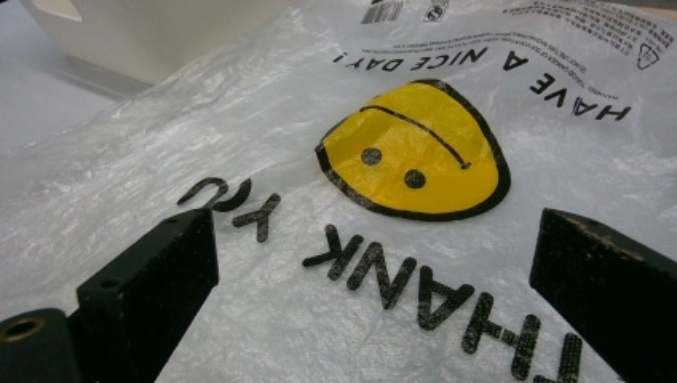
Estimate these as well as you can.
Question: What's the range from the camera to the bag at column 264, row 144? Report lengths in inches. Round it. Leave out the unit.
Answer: 9

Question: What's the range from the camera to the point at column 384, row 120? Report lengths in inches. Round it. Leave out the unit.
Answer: 8

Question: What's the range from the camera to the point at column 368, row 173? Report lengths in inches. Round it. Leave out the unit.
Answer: 8

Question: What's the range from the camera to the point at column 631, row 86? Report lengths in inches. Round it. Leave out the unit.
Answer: 9

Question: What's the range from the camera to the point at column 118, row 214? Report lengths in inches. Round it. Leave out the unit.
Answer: 8

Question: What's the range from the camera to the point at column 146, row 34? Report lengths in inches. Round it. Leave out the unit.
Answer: 9

